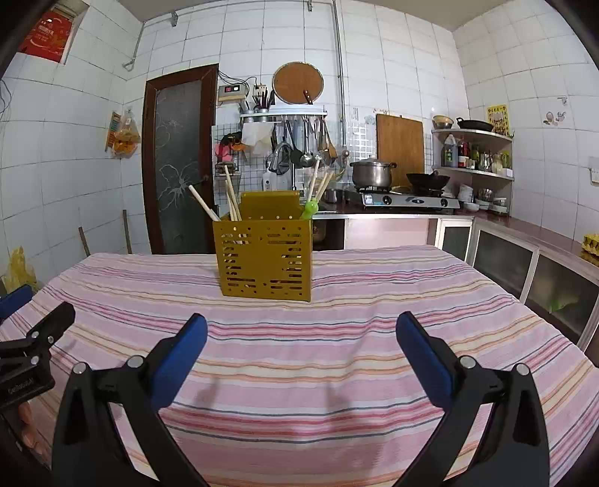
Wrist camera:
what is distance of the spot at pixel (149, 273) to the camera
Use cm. 43.0 cm
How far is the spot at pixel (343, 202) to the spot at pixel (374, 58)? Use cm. 129.3 cm
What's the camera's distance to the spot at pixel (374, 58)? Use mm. 1344 mm
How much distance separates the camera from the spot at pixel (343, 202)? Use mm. 1454 mm
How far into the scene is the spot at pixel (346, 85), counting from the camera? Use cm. 140.6 cm
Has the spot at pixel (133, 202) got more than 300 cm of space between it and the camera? no
